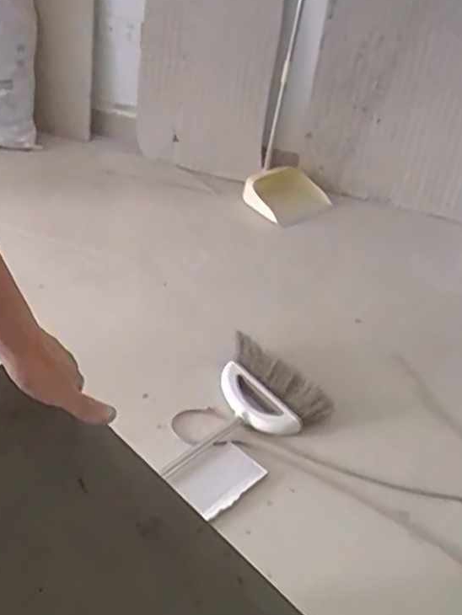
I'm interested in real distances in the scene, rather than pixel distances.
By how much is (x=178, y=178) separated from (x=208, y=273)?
401mm

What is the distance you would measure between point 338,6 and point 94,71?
88.3 cm

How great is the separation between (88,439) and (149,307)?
1.401 metres

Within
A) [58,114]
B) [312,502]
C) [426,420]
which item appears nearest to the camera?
[312,502]

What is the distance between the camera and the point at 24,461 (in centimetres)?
59.6

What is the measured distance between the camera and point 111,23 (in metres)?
2.119

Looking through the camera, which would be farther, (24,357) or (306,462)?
(306,462)

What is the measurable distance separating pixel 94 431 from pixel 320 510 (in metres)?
0.569

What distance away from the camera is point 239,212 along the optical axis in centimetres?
197.6

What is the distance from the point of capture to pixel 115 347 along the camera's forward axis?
80.16 inches

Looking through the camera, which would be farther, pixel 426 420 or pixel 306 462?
pixel 426 420

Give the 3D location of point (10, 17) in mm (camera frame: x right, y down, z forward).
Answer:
(-736, -970, 1993)

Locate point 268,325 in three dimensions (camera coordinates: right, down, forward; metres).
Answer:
(0.112, 0.054, 1.844)

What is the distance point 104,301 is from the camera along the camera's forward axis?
2044 millimetres

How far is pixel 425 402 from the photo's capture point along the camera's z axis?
1377 millimetres

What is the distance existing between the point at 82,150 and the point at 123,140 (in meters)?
0.159

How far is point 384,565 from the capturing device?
3.355 ft

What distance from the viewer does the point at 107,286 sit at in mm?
2057

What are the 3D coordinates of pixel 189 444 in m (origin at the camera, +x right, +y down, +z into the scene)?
(-0.079, 0.257, 1.162)

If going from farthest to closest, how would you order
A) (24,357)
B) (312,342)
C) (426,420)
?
(312,342)
(426,420)
(24,357)

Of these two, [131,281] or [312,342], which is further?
[131,281]

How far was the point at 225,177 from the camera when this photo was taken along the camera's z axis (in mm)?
2089

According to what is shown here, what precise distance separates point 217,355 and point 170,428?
71.2 centimetres
